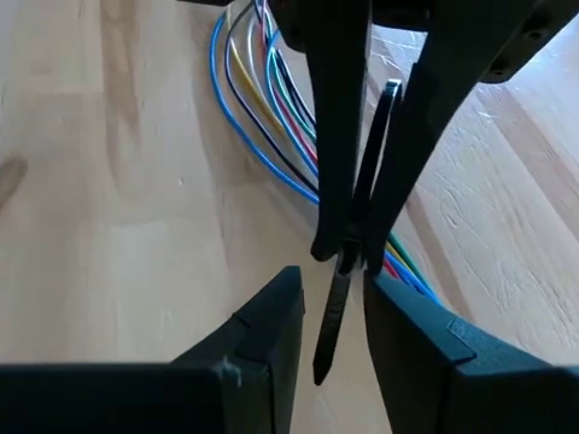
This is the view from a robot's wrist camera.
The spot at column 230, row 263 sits 163 millimetres from the camera.
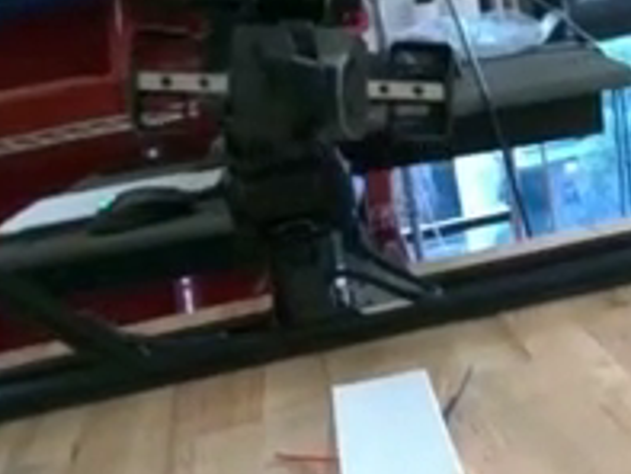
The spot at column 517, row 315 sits 709 millimetres from the camera.
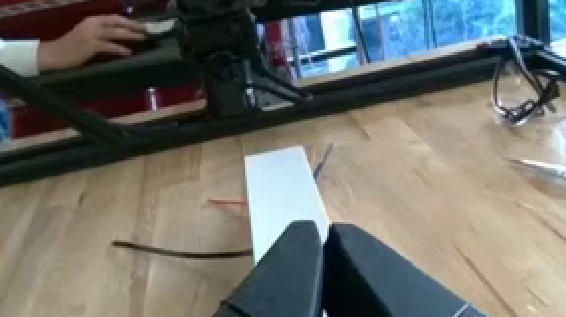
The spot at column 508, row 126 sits 614 millimetres from the camera.
